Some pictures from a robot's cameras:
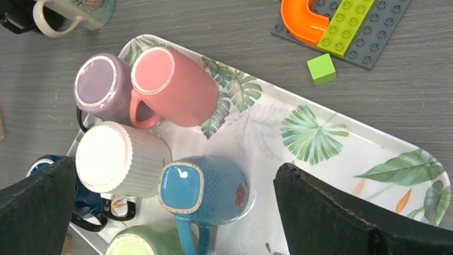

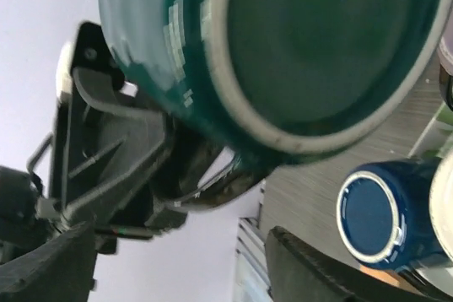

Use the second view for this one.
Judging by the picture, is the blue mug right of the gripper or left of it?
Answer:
right
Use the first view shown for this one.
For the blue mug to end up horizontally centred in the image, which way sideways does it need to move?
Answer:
right
